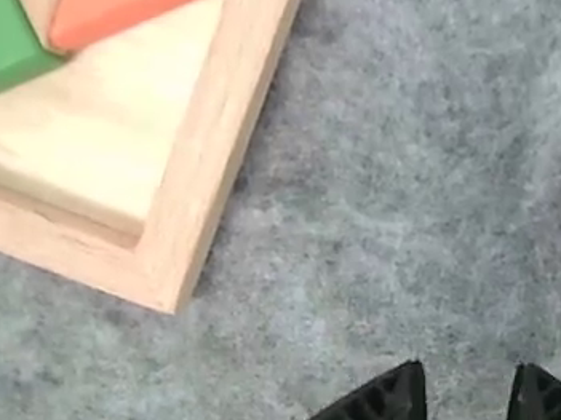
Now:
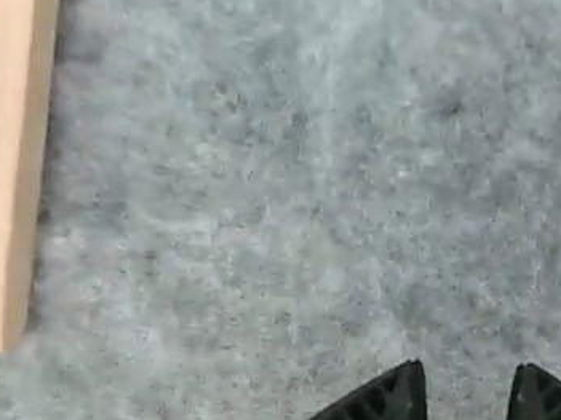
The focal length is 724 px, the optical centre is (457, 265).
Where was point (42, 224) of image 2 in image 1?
[237, 191]
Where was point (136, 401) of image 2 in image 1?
[285, 388]
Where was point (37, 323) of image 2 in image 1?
[207, 289]
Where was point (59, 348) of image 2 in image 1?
[221, 318]
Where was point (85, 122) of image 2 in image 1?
[306, 98]
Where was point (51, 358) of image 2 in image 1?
[210, 326]
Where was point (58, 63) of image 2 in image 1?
[293, 35]
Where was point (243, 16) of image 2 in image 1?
[486, 28]
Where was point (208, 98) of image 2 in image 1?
[431, 101]
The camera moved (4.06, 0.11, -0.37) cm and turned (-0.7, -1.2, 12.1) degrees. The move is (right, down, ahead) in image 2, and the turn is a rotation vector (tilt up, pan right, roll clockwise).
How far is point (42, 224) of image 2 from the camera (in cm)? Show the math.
In image 1: (237, 191)
Lens distortion: small
Corrected for the turn = (237, 191) rotated by (0.7, 1.2, -12.1) degrees = (242, 229)
Shift in x = 242 - 42 = 200 px
Pixels from centre = 242 - 457 = -215 px
Depth = (focal length * move right - pixels from centre * move ahead) / shift = (724 * 4.06 - (-215) * (-0.37)) / 200 = (2939.44 - 79.55) / 200 = 2859.89 / 200 = 14.3 cm
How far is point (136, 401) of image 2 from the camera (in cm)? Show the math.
In image 1: (285, 388)
Lens distortion: small
Corrected for the turn = (285, 388) rotated by (0.7, 1.2, -12.1) degrees = (330, 410)
Shift in x = 330 - 136 = 194 px
Pixels from centre = 330 - 457 = -127 px
Depth = (focal length * move right - pixels from centre * move ahead) / shift = (724 * 4.06 - (-127) * (-0.37)) / 194 = (2939.44 - 46.99) / 194 = 2892.45 / 194 = 14.9 cm
